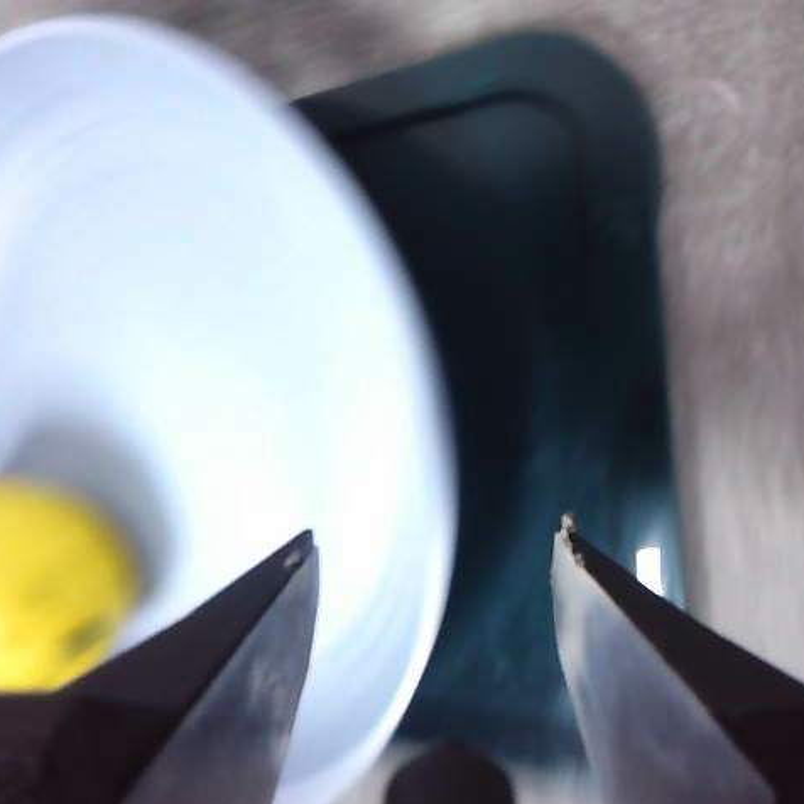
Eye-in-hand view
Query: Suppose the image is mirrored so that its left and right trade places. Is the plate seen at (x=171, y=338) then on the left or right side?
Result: right
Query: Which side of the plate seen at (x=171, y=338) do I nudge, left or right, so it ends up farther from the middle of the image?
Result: right
